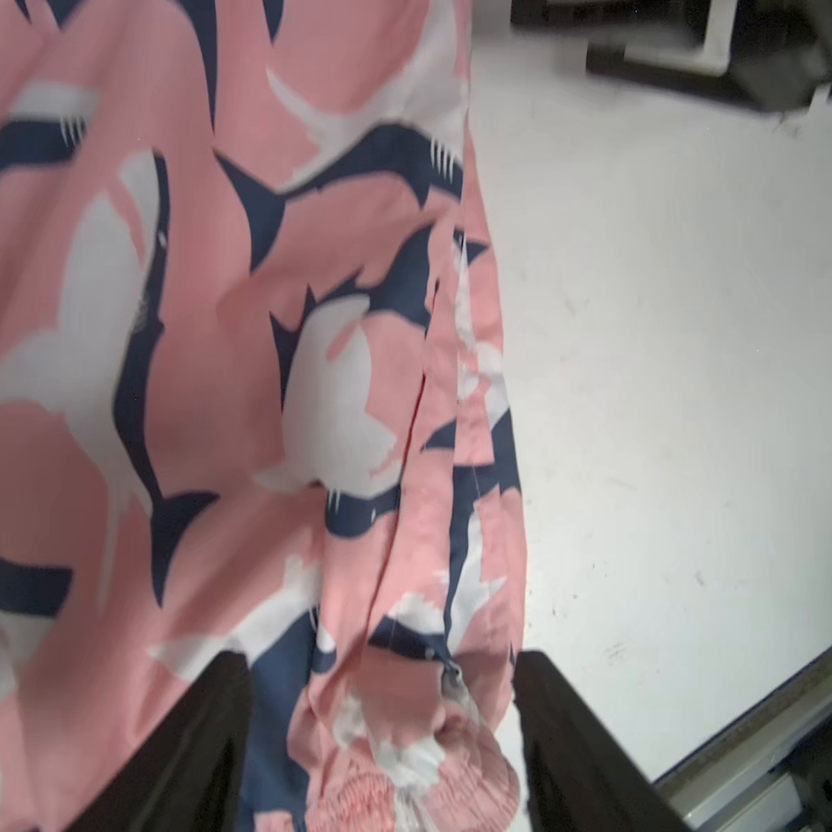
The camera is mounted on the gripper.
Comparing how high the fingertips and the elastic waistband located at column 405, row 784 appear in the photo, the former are higher.
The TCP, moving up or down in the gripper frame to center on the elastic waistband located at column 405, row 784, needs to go 0.09 metres down.
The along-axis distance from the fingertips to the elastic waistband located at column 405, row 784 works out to 0.03 metres.
